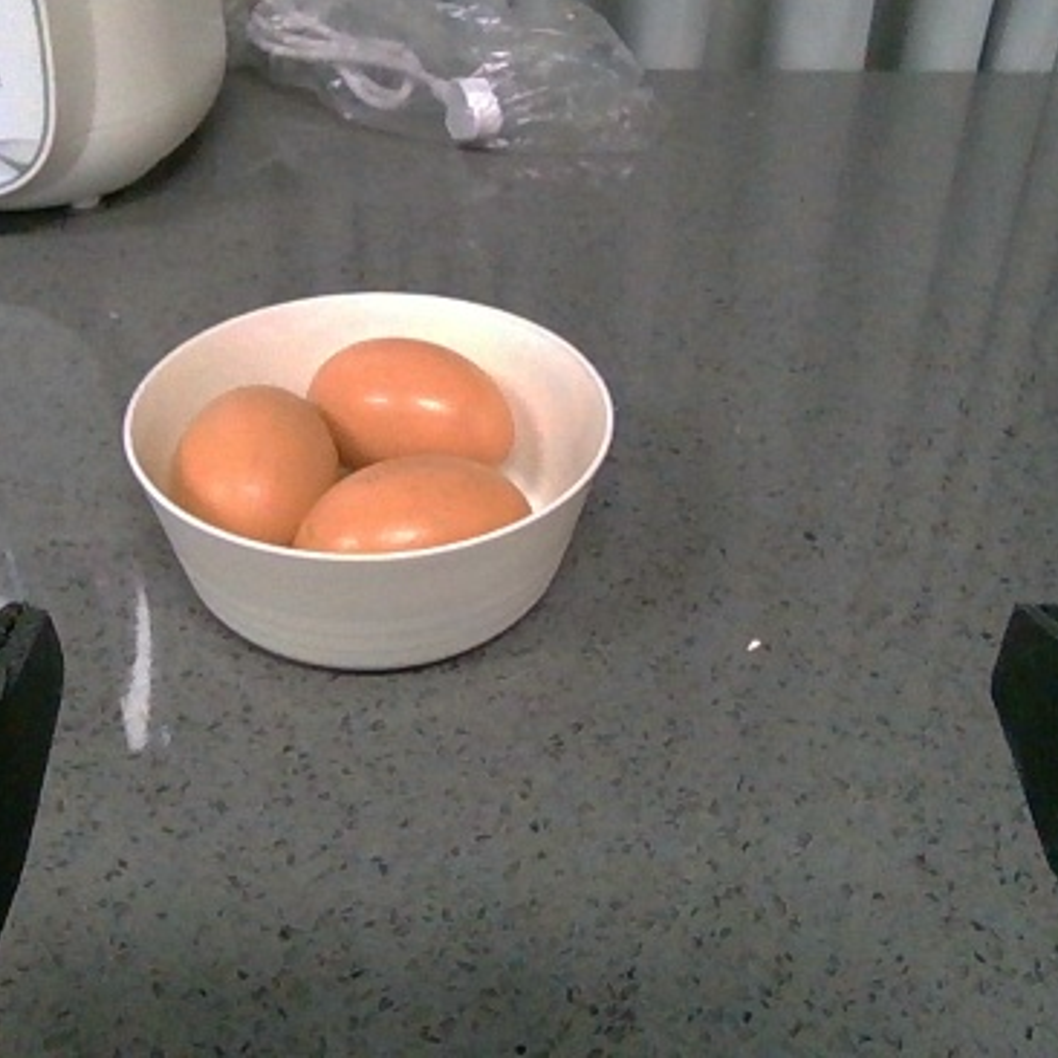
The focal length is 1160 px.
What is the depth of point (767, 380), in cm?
37.7
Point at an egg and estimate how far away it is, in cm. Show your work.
Location: (394, 394)
Endpoints: (316, 403), (507, 399)
Span in the image = √((507 - 316)² + (403 - 399)²) = 191 px
True span ≈ 5.0 cm
Depth = focal length · true span / span in the image = 1160 · 5.0 / 191 = 30.4 cm
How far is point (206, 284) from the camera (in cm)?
44.1
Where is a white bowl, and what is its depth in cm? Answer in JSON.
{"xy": [310, 608], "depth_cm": 24.2}
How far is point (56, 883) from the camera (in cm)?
21.8
